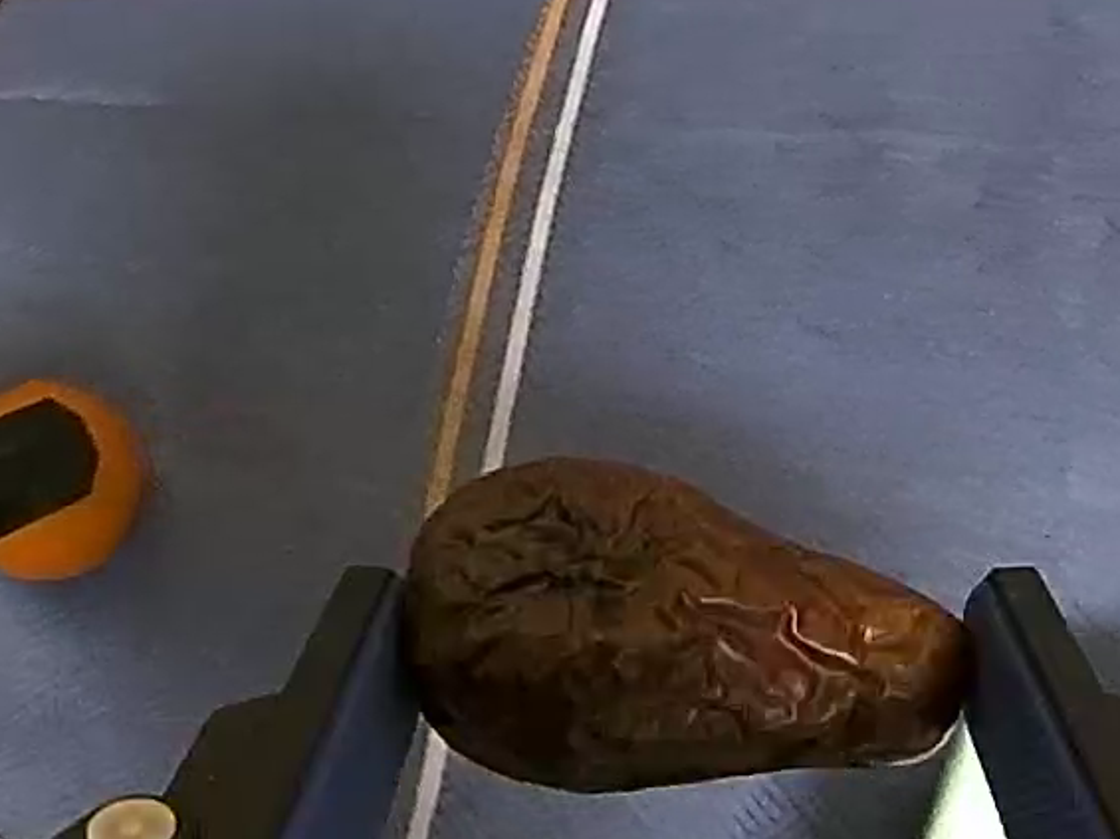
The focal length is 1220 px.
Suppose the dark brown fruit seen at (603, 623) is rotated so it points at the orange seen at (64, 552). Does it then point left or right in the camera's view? left
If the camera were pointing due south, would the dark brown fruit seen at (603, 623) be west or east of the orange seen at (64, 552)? west
